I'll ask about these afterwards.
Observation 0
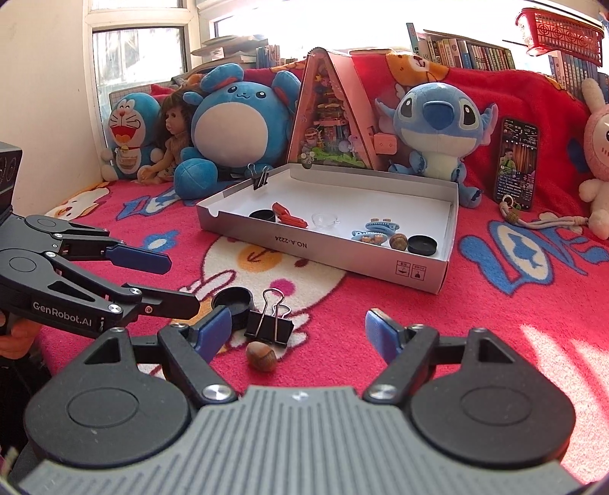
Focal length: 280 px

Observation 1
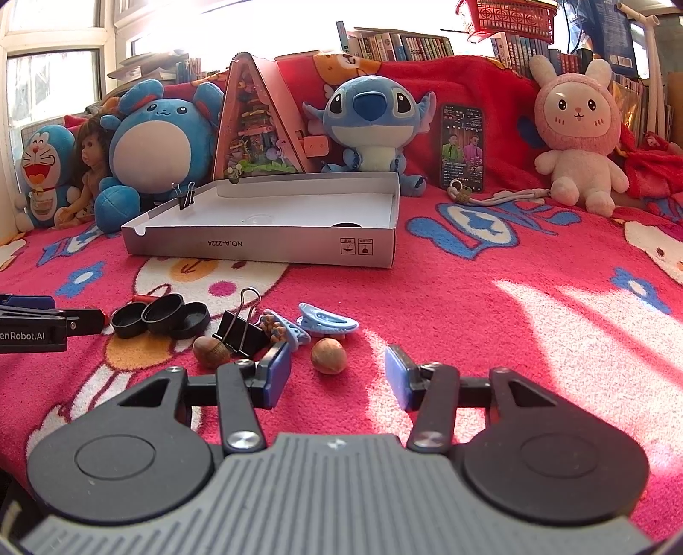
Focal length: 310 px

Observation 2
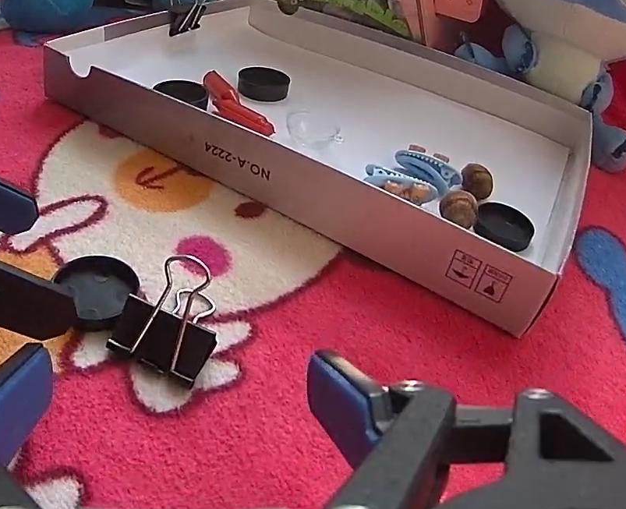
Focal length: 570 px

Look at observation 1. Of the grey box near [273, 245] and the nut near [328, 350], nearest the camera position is the nut.
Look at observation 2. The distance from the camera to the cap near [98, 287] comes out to 0.204 meters.
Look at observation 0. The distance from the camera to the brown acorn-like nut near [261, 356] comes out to 0.175 meters.
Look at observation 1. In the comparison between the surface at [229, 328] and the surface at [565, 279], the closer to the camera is the surface at [229, 328].
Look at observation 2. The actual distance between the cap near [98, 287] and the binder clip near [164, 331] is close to 0.035 meters.
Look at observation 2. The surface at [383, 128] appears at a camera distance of 0.364 meters.
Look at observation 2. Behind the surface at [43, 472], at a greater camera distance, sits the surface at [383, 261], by 0.102 meters.
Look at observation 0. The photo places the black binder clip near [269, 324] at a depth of 0.202 meters.
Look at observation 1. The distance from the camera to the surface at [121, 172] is 0.433 meters.
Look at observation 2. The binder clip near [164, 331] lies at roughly 0.190 meters from the camera.
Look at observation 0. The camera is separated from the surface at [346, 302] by 0.233 meters.
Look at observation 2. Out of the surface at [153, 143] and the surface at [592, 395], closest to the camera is the surface at [592, 395].
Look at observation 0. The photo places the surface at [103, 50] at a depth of 0.536 meters.
